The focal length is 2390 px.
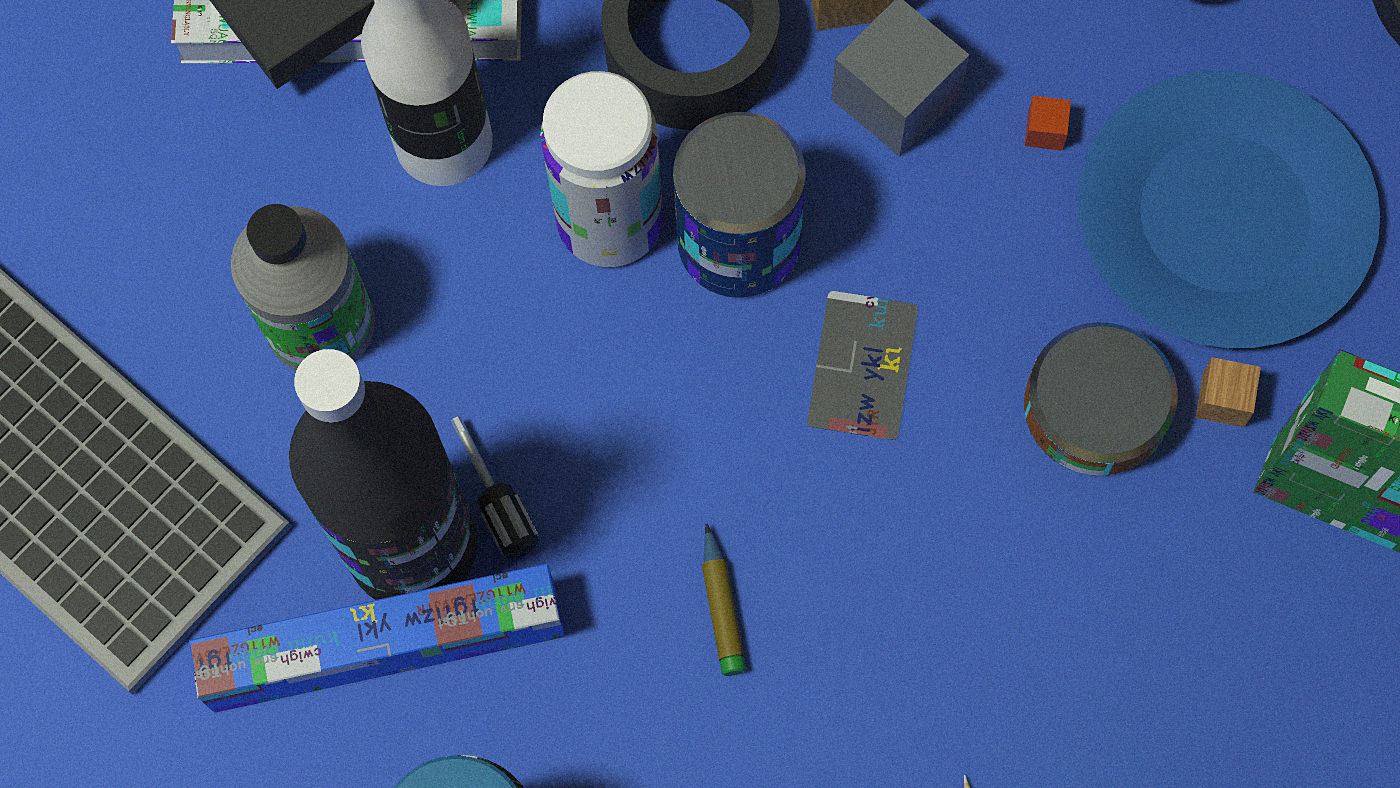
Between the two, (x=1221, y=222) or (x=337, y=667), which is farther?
(x=1221, y=222)

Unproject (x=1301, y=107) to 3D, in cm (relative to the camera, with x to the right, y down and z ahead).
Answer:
(36.4, -17.3, 144.5)

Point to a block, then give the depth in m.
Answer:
[1047, 123], 1.433 m

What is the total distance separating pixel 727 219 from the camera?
4.342ft

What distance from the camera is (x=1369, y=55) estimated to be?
1470 millimetres

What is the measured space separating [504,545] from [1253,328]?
45.5cm

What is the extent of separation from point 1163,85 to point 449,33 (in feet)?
1.45

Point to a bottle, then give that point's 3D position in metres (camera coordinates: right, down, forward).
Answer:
(378, 480), at (-0.158, 0.042, 1.171)

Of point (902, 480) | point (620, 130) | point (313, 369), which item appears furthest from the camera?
point (902, 480)

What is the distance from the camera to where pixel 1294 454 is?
4.273 ft

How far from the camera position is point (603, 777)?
1338 millimetres

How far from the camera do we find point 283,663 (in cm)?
131.4

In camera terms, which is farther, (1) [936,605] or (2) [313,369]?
(1) [936,605]

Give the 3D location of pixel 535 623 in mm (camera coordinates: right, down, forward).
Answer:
(-91, 127, 1319)

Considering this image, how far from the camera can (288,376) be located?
1415 mm

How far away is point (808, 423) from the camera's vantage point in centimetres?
140.0

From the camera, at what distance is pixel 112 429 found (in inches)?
54.78

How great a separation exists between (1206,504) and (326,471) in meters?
0.52

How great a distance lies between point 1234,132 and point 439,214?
0.48 m
